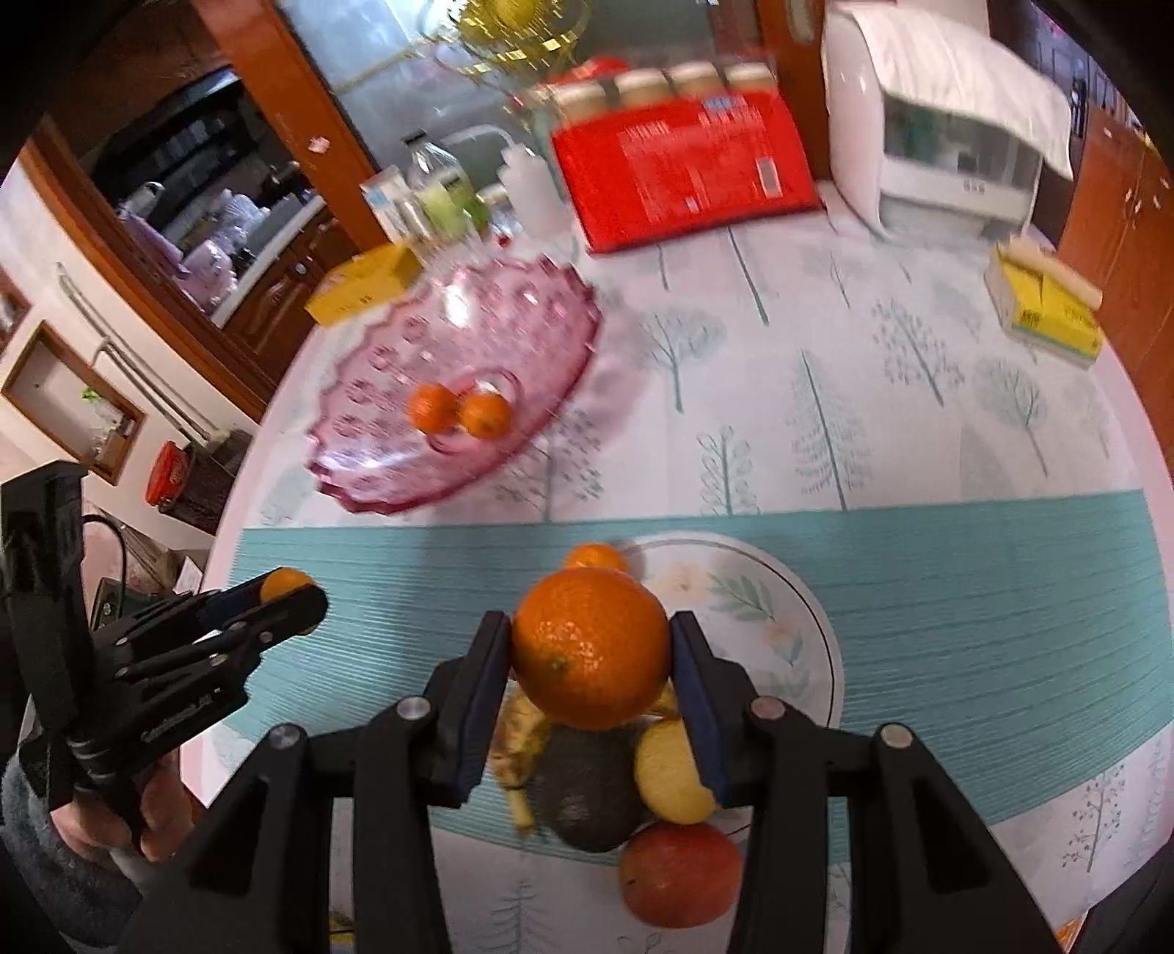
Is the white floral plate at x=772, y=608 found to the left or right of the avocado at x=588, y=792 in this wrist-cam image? right
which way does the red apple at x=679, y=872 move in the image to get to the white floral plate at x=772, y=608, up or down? up
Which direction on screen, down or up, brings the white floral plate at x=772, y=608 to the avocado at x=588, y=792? down
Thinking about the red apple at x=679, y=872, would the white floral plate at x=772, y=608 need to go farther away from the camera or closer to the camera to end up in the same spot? closer
